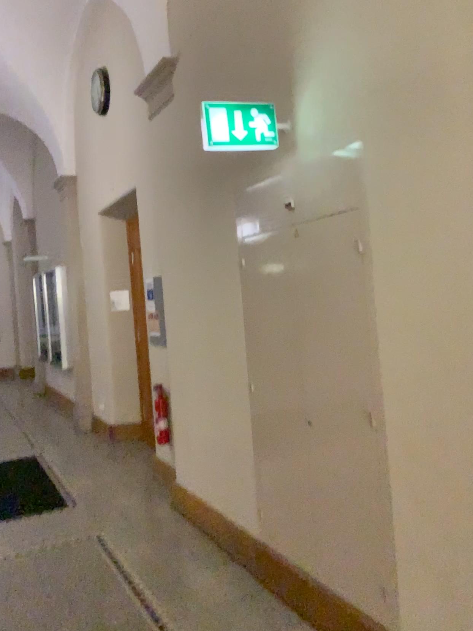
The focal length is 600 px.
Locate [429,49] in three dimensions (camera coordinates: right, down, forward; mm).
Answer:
(653, -900, 2002)

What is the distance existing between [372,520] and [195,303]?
6.39ft

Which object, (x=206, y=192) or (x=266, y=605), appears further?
(x=206, y=192)

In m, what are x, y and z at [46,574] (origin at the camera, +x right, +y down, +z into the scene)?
(-1.17, 1.60, 3.81)

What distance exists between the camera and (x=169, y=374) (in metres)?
4.67

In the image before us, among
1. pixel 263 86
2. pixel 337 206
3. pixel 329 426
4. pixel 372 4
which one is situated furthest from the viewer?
pixel 263 86

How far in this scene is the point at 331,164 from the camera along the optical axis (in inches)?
101

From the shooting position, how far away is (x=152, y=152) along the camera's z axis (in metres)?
4.71

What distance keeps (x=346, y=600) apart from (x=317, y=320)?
1240 millimetres

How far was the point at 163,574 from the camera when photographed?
3691mm

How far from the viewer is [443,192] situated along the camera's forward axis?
2008 mm

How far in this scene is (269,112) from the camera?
2.84 meters

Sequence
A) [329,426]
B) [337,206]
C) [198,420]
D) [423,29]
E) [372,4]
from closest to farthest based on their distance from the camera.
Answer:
[423,29]
[372,4]
[337,206]
[329,426]
[198,420]

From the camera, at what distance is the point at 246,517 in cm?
363

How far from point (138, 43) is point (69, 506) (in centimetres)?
370

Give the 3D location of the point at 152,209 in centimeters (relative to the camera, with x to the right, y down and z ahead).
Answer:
(-68, -86, 487)

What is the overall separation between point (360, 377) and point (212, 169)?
1.79m

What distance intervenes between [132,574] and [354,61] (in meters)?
3.12

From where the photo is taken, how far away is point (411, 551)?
7.59 feet

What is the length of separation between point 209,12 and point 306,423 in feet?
8.05

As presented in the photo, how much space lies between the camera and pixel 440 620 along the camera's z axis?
220cm

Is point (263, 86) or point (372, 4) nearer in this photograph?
point (372, 4)
